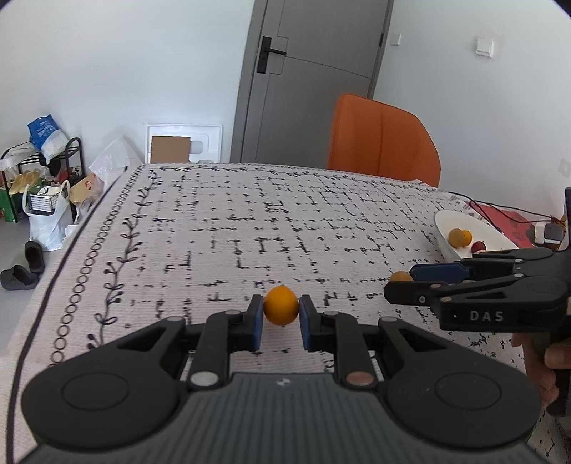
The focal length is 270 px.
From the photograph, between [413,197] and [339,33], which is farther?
[339,33]

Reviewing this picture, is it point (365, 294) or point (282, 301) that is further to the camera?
point (365, 294)

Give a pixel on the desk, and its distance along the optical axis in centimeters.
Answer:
(250,228), 27.8 centimeters

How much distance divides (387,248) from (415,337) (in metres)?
0.225

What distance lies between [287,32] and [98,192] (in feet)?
4.728

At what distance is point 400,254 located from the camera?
28.8cm

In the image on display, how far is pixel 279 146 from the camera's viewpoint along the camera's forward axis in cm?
163.8

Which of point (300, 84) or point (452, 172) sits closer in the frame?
point (452, 172)

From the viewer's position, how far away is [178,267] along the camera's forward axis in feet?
0.698

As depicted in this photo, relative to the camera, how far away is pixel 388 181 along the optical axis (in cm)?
51.7

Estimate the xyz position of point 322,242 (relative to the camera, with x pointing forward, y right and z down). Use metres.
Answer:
(0.276, 0.041, 0.005)

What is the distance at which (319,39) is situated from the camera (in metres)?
1.277

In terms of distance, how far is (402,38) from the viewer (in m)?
1.174

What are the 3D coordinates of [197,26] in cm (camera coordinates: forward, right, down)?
(108.2, -48.0, -118.9)

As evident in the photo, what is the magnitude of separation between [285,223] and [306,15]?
157.4 cm

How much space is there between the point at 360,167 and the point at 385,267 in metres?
0.551

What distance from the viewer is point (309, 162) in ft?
5.736

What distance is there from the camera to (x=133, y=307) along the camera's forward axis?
16.8cm
